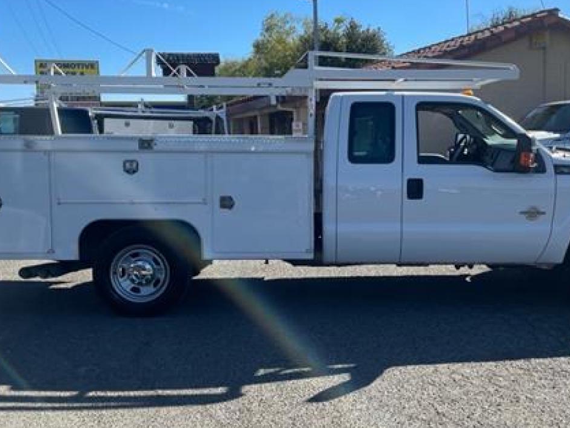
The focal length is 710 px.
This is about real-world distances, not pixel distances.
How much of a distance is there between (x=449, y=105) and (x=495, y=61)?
10.7 metres

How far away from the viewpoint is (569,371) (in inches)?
197

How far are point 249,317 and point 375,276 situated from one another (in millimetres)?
2144

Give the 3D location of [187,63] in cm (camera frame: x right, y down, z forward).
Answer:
(-304, -472, 2233)

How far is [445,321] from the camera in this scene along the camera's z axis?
6.33 metres

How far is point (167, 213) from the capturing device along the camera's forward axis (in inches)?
255

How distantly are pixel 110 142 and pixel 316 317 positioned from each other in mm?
2449

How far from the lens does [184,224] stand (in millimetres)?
6553

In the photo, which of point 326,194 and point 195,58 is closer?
point 326,194

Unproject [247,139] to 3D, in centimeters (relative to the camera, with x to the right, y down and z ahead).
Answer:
(-34, -68, 645)

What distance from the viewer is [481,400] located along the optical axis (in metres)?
4.56

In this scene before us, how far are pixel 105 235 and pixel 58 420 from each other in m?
2.46

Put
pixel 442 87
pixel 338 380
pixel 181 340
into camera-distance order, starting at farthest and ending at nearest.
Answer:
pixel 442 87
pixel 181 340
pixel 338 380

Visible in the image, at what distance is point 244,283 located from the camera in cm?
813

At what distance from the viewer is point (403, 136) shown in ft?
21.1

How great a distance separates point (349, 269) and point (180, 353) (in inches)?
136

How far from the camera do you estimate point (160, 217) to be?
6.48 m

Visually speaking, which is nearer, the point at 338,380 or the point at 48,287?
the point at 338,380

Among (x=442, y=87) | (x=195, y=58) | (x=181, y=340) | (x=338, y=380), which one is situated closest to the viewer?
(x=338, y=380)

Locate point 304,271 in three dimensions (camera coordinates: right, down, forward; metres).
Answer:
(0.24, 0.71, 8.75)

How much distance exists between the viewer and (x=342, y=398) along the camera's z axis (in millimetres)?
4680

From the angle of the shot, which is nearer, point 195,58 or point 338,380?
point 338,380

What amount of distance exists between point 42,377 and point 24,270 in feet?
5.80
